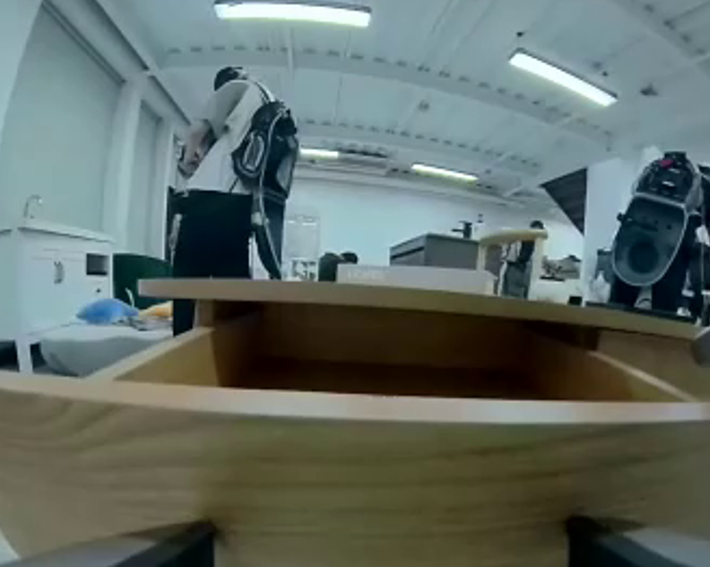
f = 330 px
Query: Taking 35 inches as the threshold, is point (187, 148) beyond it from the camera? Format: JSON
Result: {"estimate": true}
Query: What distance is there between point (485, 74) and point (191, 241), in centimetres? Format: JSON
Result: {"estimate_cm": 353.5}
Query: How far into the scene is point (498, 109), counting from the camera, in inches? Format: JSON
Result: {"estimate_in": 154.1}
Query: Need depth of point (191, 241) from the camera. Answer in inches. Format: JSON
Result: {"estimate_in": 56.8}
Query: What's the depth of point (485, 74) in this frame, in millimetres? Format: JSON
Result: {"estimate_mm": 3319}
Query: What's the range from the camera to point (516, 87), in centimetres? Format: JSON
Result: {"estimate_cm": 342.1}
